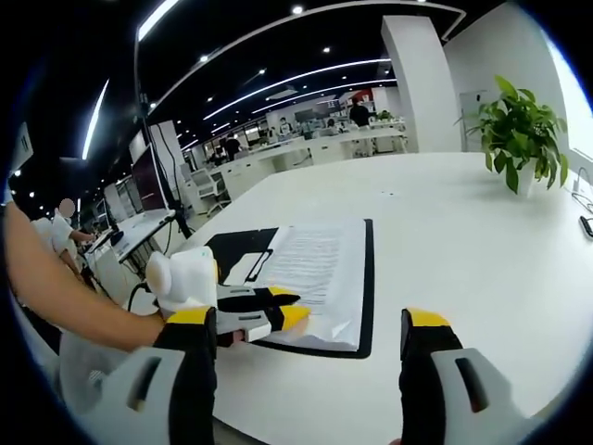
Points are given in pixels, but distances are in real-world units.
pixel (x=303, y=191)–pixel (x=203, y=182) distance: 293.2 centimetres
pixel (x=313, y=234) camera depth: 43.2 centimetres
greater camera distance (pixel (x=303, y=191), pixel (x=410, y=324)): pixel (x=303, y=191)
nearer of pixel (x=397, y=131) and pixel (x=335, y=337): pixel (x=335, y=337)
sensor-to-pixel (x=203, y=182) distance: 301.4 centimetres
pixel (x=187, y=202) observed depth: 352.9 centimetres
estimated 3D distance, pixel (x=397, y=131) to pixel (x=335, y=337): 271.8 centimetres
